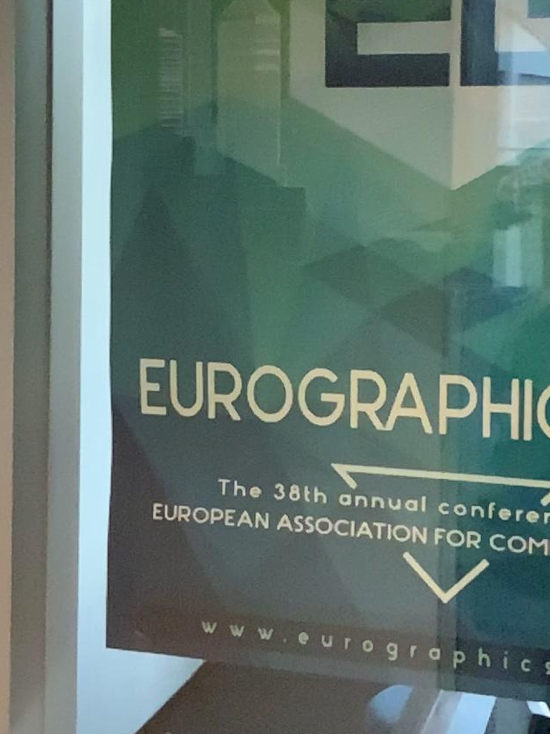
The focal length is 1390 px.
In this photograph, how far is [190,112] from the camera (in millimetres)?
802

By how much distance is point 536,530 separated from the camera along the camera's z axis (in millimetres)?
769

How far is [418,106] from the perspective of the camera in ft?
2.50

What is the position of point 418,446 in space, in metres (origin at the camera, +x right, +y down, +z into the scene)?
(0.08, 0.04, 0.78)

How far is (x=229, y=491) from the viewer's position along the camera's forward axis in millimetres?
822

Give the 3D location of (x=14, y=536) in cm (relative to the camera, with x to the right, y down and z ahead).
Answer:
(-14, 9, 76)

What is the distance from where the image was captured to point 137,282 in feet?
2.74

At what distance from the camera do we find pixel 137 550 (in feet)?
2.81

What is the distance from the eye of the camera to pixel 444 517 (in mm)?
784

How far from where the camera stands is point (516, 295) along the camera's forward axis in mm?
758

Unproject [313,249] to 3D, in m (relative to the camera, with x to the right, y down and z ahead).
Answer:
(0.02, -0.07, 0.79)

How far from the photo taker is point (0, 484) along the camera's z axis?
749 millimetres
